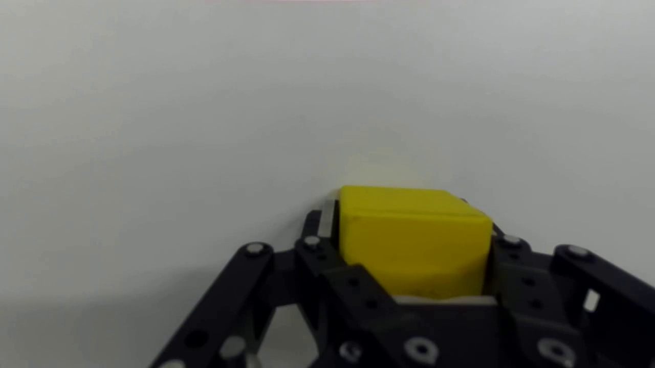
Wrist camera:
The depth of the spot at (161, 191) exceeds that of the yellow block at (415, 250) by 3.5 cm.
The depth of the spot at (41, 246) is 15.9 cm.
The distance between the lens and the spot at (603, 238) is 18.1 cm.
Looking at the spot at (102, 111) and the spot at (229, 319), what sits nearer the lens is the spot at (229, 319).
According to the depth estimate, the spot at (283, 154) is 16.3 cm from the camera.
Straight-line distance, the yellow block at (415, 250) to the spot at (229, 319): 6.8 cm.
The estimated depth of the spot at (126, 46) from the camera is 15.2 cm.
